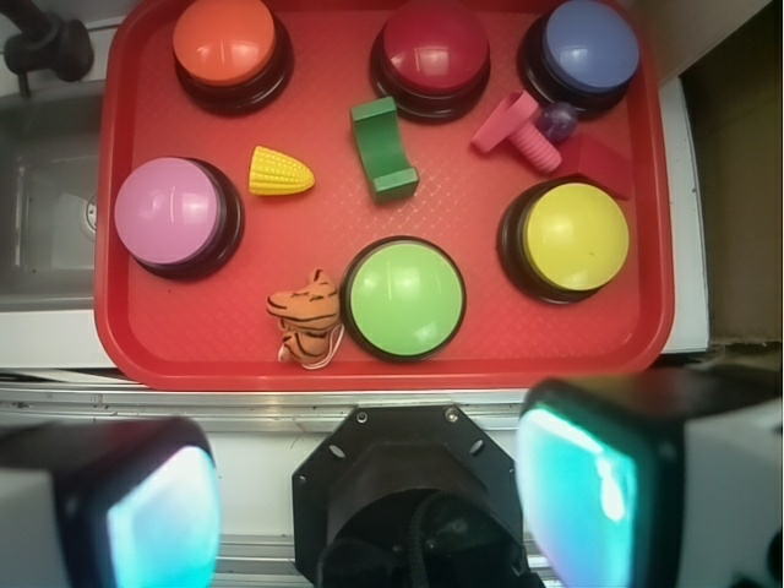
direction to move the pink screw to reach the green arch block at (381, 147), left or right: left
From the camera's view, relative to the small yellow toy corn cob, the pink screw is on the right.
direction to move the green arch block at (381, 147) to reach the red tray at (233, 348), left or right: left
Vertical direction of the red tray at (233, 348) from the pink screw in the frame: down
